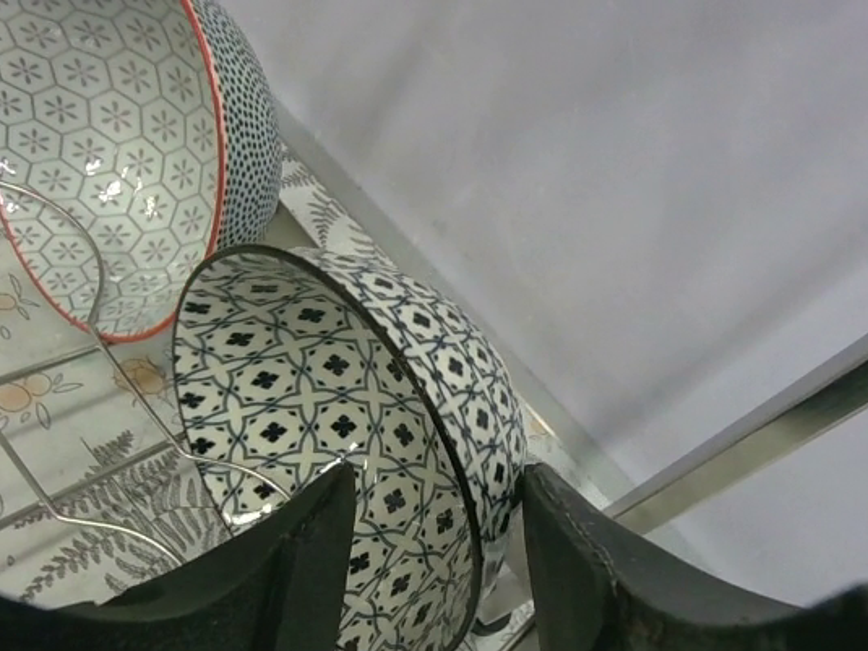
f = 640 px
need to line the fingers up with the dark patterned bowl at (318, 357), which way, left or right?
The answer is left.
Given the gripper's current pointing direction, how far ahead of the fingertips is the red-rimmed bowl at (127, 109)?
Something like 14.6 cm.
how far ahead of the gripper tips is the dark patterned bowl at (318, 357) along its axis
5.6 cm in the pointing direction.
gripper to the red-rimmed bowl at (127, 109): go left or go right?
Left for the red-rimmed bowl at (127, 109).
